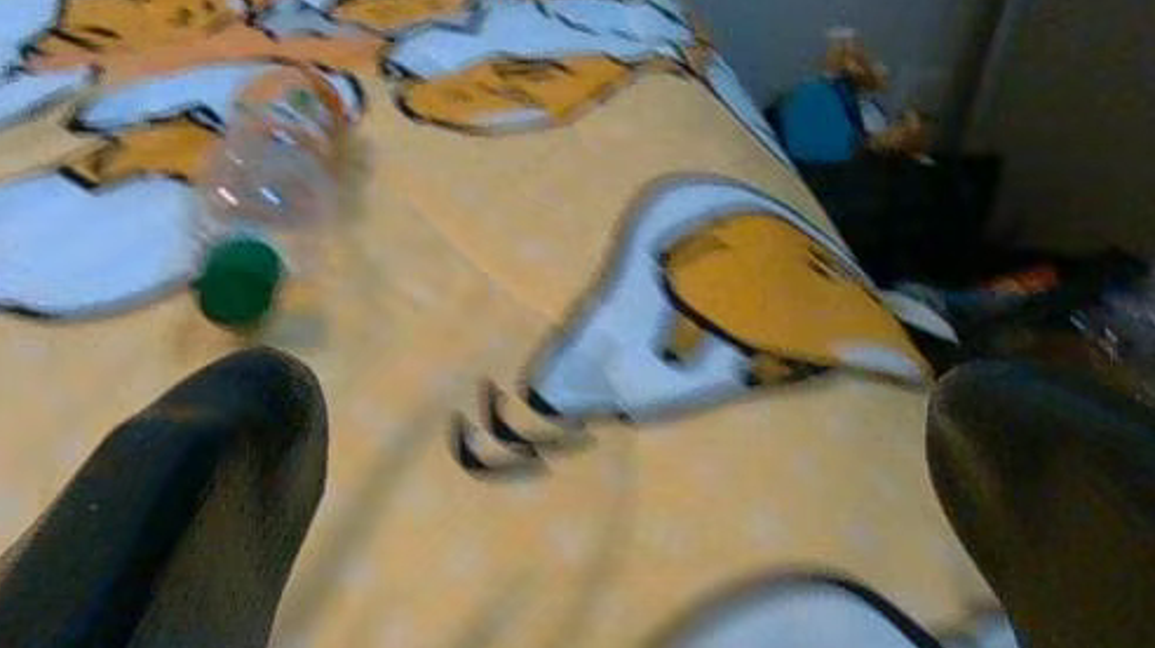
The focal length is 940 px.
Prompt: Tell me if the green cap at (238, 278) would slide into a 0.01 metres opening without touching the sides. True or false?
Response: false

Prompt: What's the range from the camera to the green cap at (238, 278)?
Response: 28.9 centimetres

